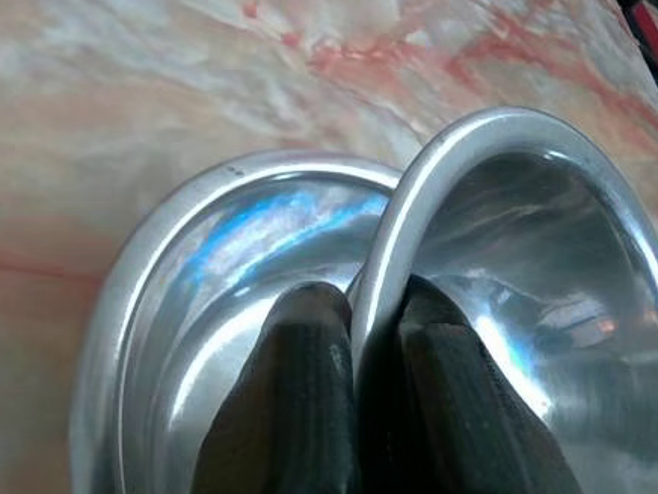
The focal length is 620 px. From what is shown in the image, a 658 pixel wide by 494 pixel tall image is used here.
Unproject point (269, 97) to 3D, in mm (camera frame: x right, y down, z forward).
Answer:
(-26, -65, 265)

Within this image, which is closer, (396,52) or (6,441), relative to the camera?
(6,441)

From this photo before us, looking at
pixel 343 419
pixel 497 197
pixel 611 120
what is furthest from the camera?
pixel 611 120

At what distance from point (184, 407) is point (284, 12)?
8.66 inches

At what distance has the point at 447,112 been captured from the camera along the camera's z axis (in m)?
0.349

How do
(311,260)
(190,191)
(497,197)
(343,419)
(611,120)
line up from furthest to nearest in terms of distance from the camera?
(611,120)
(311,260)
(190,191)
(497,197)
(343,419)

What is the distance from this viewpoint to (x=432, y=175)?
9.6 centimetres

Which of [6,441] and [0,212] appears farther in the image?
[0,212]

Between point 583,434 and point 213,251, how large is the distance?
0.361 ft

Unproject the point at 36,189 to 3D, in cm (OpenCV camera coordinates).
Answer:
(-8.7, -1.7, 17.9)

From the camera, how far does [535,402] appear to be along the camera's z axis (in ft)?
0.530

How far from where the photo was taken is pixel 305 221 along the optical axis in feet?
0.679

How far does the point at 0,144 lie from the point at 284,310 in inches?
5.59

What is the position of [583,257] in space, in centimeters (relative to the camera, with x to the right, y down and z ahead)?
(6.3, 0.3, 15.2)

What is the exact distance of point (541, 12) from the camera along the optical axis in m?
0.555

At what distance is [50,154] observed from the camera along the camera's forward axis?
188mm

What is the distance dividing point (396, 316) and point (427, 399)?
0.065ft

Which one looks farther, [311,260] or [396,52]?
[396,52]

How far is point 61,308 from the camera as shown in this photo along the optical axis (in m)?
0.162

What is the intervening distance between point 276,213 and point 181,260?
1.69 inches

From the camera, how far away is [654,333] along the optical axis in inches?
6.16

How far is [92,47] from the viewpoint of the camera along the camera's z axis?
224mm

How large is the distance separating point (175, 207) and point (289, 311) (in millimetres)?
90
